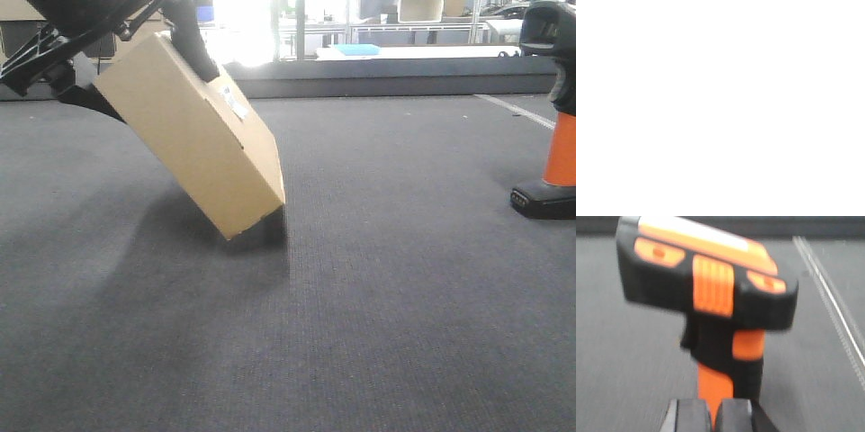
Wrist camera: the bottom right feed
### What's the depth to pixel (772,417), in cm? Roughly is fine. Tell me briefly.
Pixel (772,417) is at a depth of 31 centimeters.

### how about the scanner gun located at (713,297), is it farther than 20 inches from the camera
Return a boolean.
false

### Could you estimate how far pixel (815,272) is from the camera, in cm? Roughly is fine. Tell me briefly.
The camera is separated from pixel (815,272) by 61 centimeters.

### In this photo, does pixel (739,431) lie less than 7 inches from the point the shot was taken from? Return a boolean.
true

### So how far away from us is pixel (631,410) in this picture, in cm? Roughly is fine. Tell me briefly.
Along the camera's viewing axis, pixel (631,410) is 31 centimeters out.

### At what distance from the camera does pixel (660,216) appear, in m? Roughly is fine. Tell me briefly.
The range from the camera to pixel (660,216) is 0.19 meters.

